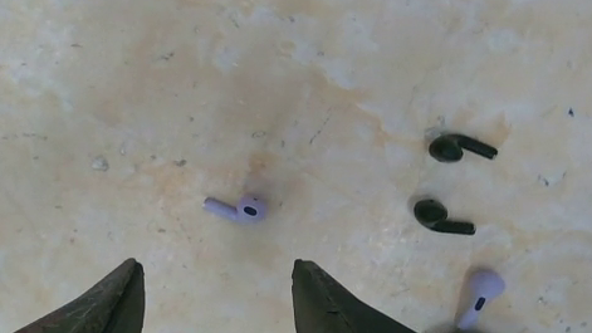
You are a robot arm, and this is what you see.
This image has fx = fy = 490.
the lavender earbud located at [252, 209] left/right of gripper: right
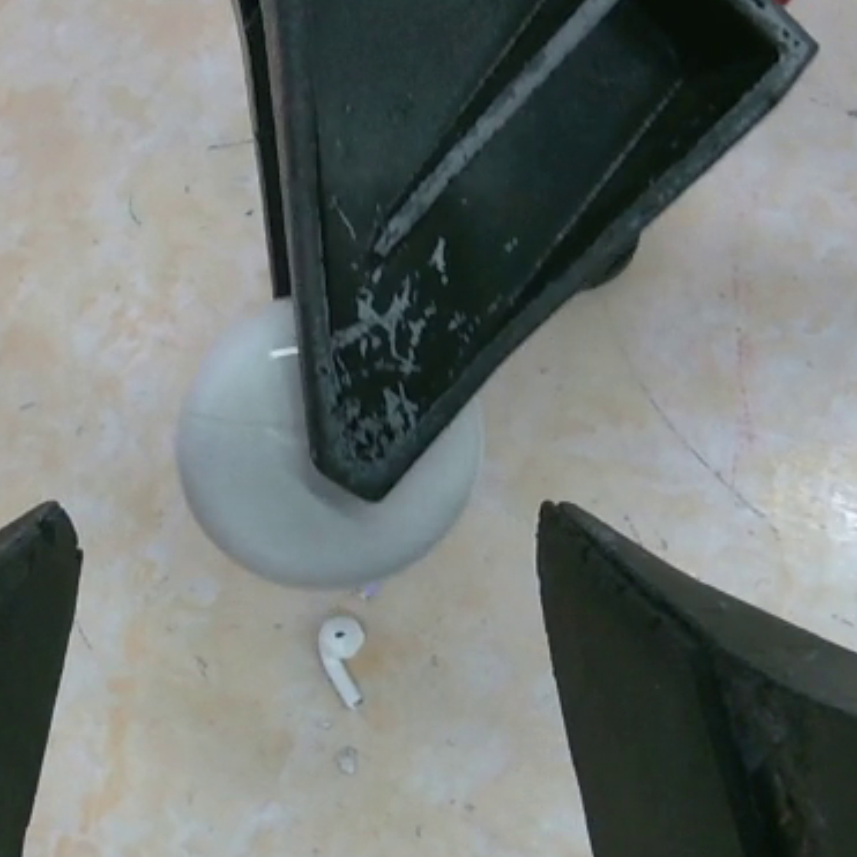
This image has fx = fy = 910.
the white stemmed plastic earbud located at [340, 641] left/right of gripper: right
